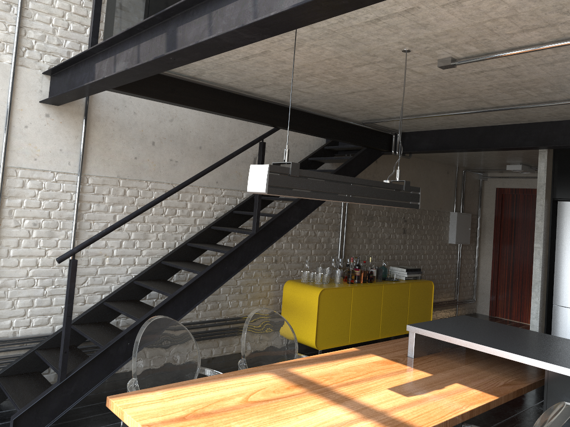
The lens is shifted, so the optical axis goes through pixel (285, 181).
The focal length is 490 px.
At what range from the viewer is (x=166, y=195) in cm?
363

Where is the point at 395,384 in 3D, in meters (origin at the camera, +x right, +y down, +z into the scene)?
(0.56, 1.02, 2.48)

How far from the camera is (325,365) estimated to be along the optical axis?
2.70 meters

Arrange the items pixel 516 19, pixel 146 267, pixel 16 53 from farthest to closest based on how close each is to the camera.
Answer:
pixel 146 267, pixel 16 53, pixel 516 19

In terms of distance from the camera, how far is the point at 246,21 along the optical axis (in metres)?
1.98

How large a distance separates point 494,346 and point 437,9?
1.76 metres

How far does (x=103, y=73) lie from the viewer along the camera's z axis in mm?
3106

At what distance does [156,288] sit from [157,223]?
85 cm

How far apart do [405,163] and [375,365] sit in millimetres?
4787

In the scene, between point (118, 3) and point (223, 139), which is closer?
point (118, 3)

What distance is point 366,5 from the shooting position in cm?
161

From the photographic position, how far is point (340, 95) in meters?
3.80

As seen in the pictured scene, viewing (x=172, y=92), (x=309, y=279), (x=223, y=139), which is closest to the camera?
(x=172, y=92)

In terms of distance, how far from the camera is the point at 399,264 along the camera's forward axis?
7130 millimetres

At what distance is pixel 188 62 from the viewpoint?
2440 mm

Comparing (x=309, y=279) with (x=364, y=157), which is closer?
(x=364, y=157)

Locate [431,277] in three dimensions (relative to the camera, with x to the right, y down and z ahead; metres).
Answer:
(2.29, 1.51, 7.70)

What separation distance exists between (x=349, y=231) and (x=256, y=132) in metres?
1.95

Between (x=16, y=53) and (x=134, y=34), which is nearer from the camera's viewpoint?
(x=134, y=34)

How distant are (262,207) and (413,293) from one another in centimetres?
246

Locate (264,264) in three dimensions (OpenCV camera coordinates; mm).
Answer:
(-231, 919, 5457)

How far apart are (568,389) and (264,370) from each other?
1457 mm

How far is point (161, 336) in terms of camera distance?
101 inches
